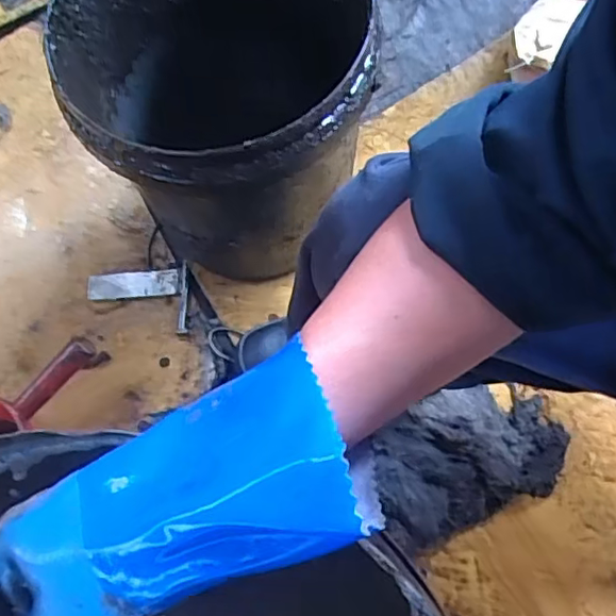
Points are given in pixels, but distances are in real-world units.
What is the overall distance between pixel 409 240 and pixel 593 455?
0.56m

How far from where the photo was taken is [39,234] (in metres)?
0.85

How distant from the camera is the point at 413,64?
83.6cm

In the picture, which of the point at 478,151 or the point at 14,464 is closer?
the point at 478,151

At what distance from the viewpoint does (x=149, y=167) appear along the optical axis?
530 millimetres

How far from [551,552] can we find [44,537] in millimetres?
611

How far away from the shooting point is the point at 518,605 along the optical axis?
71.1 centimetres

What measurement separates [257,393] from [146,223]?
1.971 ft

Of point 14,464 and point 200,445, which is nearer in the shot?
point 200,445

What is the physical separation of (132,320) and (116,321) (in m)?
0.02

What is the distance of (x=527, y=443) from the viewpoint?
73.7 cm

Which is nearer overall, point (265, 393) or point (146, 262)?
point (265, 393)

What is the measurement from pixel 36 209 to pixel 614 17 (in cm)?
79.5

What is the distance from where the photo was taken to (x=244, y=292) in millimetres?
817

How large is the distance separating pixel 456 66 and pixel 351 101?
0.35m

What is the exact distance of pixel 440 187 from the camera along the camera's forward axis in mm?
293

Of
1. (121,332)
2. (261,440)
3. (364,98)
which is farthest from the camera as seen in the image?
(121,332)

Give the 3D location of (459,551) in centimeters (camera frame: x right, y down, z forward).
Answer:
(16.6, 26.8, 73.0)

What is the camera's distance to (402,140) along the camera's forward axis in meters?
0.83

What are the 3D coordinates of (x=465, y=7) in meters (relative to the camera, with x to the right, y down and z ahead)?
(0.209, -0.398, 0.828)

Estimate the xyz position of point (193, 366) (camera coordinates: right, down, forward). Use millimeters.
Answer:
(-143, 72, 796)

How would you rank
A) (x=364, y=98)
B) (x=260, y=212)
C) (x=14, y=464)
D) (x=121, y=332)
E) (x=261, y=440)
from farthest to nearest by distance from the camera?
(x=121, y=332) > (x=260, y=212) > (x=364, y=98) > (x=14, y=464) > (x=261, y=440)

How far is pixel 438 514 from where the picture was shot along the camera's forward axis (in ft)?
2.31
